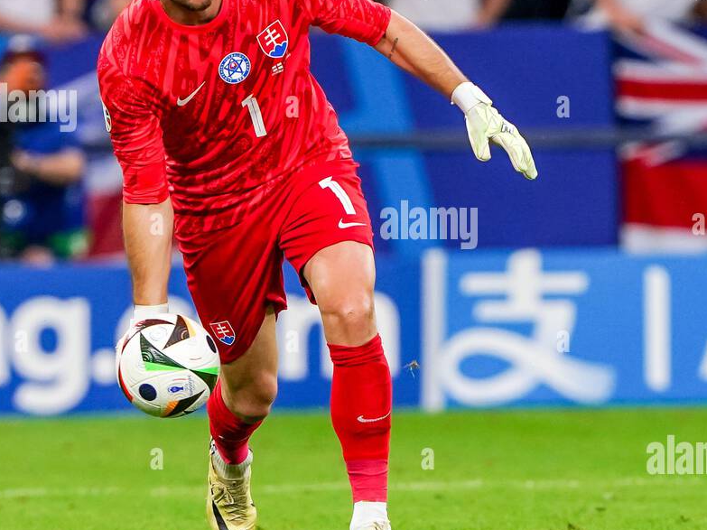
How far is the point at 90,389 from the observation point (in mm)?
12310

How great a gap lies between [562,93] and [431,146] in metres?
0.99

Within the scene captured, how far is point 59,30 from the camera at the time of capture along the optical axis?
13.5 meters

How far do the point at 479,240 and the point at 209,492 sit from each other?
5090 millimetres

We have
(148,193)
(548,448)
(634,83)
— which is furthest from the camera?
(634,83)

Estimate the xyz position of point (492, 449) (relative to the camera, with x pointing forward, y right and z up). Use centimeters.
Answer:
(1103, 72, -95)

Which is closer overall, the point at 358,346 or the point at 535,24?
the point at 358,346

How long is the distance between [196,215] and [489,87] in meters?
5.39

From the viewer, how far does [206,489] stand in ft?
32.5

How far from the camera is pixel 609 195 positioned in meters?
12.9

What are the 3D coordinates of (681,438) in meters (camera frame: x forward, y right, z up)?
(11.12, 1.71, -0.91)

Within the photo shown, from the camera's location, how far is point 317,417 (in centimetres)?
1221

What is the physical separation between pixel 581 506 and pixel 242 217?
7.44 feet

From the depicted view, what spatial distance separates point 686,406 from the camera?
12228 millimetres

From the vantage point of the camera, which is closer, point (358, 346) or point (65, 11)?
point (358, 346)

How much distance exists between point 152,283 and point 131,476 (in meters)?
3.33

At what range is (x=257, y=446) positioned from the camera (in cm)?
1127

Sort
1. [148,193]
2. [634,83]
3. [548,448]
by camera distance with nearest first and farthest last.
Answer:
1. [148,193]
2. [548,448]
3. [634,83]

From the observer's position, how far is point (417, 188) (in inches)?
505

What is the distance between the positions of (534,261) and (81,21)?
360 cm

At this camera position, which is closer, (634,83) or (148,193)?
(148,193)

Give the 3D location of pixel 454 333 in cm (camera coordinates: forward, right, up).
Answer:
(1229, 58, -39)

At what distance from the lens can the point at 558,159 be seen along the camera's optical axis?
42.1 ft
